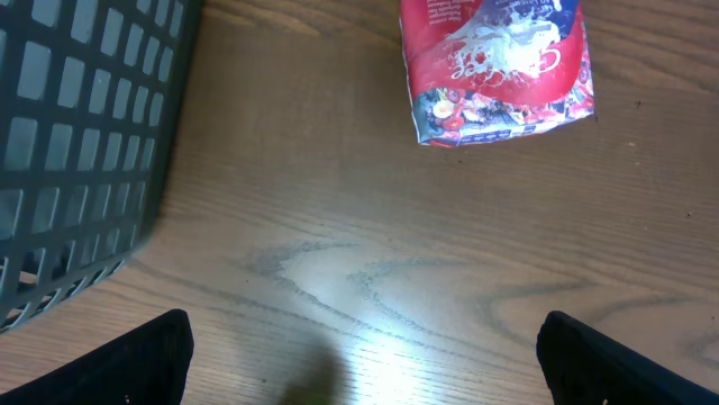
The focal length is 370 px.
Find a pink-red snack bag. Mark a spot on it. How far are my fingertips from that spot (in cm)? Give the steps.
Where the fingertips would meet: at (358, 332), depth ≈ 9.5 cm
Pink-red snack bag: at (498, 51), depth ≈ 26.1 cm
Ahead = object depth − fingertip depth = 26.1 − 9.5 = 16.6 cm
Right of the fingertips ≈ 9.9 cm
Down from the fingertips ≈ -14.3 cm
Total distance = √(ahead² + right² + down²) = √(16.6² + 9.9² + (-14.3)²) = 24.0 cm
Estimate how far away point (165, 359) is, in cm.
8.8
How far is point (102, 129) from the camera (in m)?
0.233
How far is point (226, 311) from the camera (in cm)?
35.1
